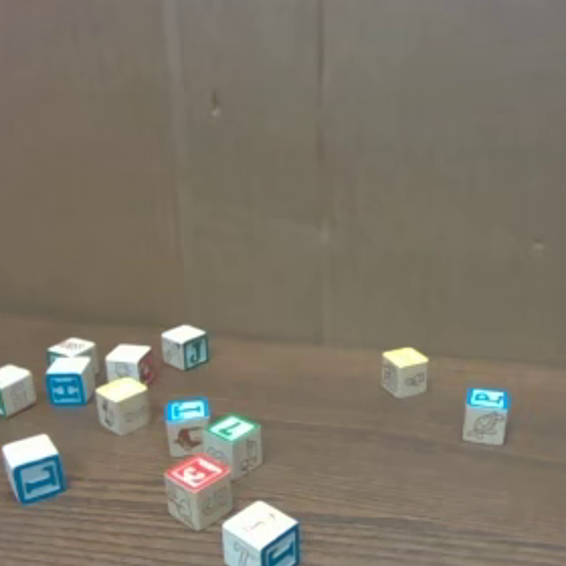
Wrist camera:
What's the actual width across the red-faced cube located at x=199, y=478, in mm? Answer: roughly 37 millimeters
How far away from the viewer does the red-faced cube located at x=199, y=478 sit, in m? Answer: roughly 0.398 meters
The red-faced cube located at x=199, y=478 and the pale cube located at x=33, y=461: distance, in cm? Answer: roughly 11.1 centimeters
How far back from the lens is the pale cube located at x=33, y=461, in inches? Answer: roughly 16.4 inches
